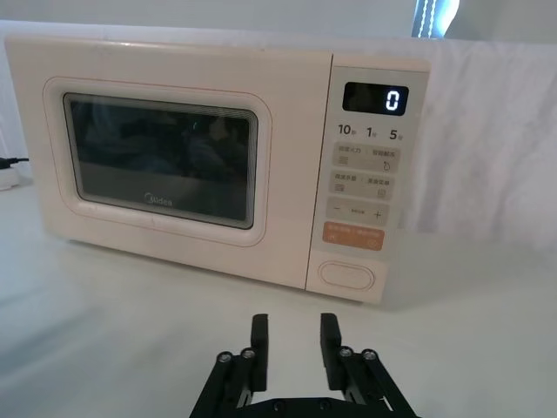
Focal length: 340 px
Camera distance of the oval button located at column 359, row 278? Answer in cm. Depth: 35.1 cm.
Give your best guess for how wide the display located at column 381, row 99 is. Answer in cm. Best guess: 2.2 cm.
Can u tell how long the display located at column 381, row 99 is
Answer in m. Somewhere around 0.052 m.
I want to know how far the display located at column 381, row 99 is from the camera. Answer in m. About 0.287 m.
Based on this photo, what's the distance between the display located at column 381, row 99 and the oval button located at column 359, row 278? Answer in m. I get 0.175 m.
